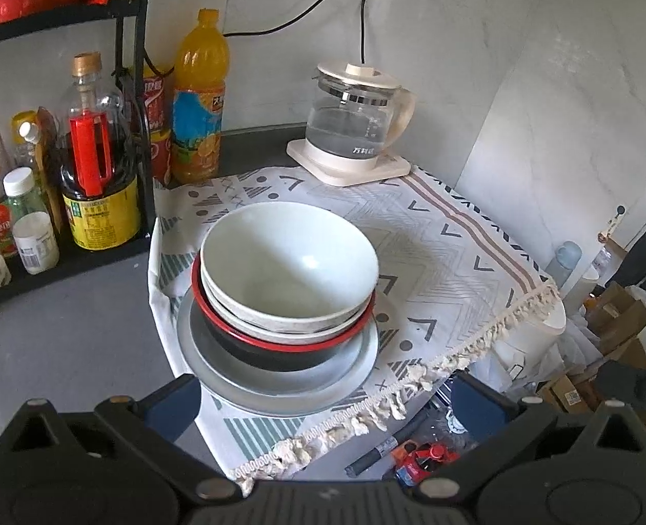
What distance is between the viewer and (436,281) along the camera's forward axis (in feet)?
1.793

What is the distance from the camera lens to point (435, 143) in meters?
1.112

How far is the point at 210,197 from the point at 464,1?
79.9cm

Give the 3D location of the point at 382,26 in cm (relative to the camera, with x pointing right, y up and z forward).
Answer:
(12.5, 50.7, 70.1)

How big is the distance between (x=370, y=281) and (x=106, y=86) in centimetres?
37.2

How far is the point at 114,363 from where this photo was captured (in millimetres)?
349

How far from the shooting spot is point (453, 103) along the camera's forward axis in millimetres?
1033

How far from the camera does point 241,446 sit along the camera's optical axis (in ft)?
1.031

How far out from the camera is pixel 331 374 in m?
0.343

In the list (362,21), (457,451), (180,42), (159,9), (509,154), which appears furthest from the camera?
(509,154)

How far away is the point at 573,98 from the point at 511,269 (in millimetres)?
744

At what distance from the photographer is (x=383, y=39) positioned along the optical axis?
0.728 m

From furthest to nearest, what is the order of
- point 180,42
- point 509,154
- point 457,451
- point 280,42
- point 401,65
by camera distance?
point 509,154
point 457,451
point 401,65
point 280,42
point 180,42

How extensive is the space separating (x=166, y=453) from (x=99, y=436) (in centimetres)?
2.4

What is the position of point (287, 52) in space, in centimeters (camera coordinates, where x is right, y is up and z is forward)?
(-6.5, 39.0, 63.0)

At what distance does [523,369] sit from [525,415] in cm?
113.0

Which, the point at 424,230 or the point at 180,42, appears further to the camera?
the point at 424,230

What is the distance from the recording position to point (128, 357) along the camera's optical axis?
36.0 centimetres

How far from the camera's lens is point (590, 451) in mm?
58

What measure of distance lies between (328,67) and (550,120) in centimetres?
82.7

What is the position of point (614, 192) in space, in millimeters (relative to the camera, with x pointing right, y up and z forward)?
(880, 229, 896)

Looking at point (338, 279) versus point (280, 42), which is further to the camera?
point (280, 42)

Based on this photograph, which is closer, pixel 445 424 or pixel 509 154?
pixel 445 424
